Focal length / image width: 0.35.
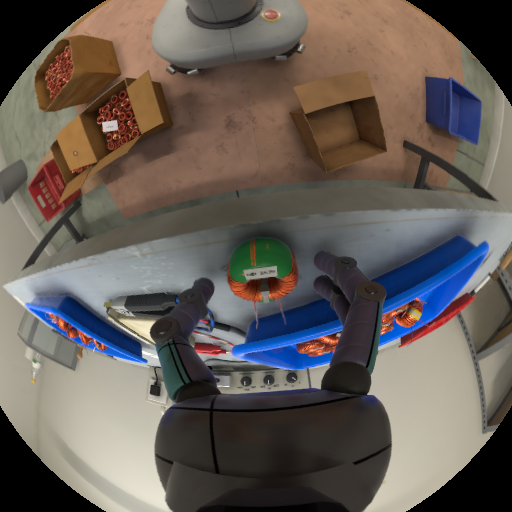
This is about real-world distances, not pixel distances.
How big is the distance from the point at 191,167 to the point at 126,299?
0.725 m

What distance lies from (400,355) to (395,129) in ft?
3.380

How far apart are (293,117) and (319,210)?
26.32 inches

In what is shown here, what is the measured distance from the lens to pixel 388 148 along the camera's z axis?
1.954 feet

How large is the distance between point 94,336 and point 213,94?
0.778 m

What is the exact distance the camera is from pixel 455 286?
11.1 cm

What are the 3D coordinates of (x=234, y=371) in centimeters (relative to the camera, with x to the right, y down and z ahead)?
(-4.9, 26.4, 34.8)

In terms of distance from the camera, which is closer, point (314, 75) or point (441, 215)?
point (441, 215)

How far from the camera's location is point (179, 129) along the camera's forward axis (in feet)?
1.807

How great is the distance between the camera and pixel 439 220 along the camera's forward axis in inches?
3.11

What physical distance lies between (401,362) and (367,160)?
92.7cm

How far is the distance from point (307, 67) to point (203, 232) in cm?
78.7

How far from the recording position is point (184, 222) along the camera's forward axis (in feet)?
0.300

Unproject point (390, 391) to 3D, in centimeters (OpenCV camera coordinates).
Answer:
(52.5, 52.9, 41.0)

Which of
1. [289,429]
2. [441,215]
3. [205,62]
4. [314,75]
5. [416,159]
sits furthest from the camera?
[416,159]

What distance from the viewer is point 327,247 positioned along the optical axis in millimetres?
95

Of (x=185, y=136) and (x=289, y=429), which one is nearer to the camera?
(x=289, y=429)

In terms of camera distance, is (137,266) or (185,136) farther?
(185,136)

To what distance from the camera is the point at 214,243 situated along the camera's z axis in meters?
0.089

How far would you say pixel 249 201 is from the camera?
0.314 feet

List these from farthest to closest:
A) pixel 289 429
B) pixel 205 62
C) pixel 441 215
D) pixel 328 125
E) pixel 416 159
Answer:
pixel 416 159 > pixel 328 125 > pixel 205 62 > pixel 441 215 > pixel 289 429

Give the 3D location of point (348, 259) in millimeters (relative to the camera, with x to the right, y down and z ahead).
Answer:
(42, 2, 73)

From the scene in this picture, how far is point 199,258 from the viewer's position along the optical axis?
9.7cm
